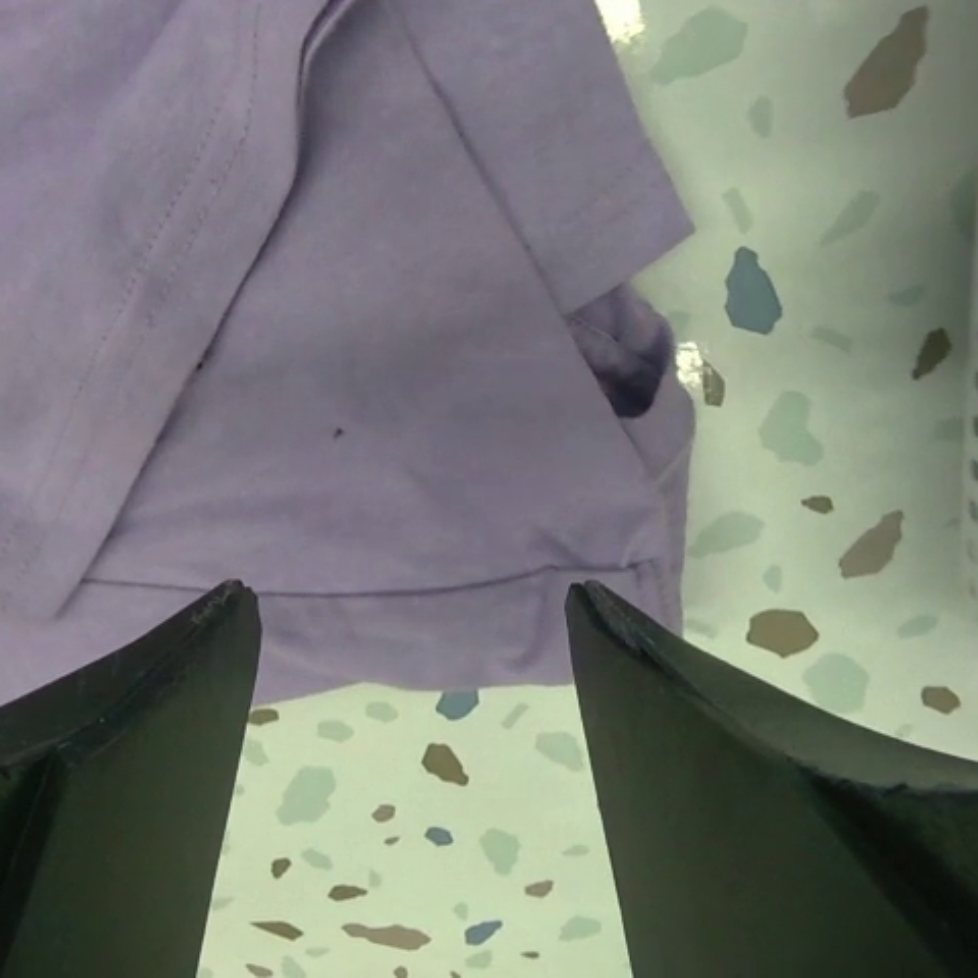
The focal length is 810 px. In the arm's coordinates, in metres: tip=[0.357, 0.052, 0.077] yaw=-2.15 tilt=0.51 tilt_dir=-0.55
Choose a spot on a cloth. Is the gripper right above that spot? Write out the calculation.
Cloth: pixel (153, 300)
Going straight down, the gripper lands at: (417, 483)
Error right in the image ≈ -0.062 m
Error up in the image ≈ 0.047 m
Image right, in the arm's axes = (cos(yaw), sin(yaw)) = (cos(-2.15), sin(-2.15)) = (-0.547, -0.837)
Image up, in the arm's axes = (-sin(yaw), cos(yaw)) = (0.837, -0.547)
Move = error right × image right + error up × image up = -0.062 × (-0.547, -0.837) + 0.047 × (0.837, -0.547) = (0.073, 0.026) m
Target = tip + move = (0.357, 0.052) + (0.073, 0.026) = (0.430, 0.078) m
Distance to move = √(0.073² + 0.026²) = 0.077 m
Lined up (within 0.02 m)? 0.077 ≥ 0.02, so no
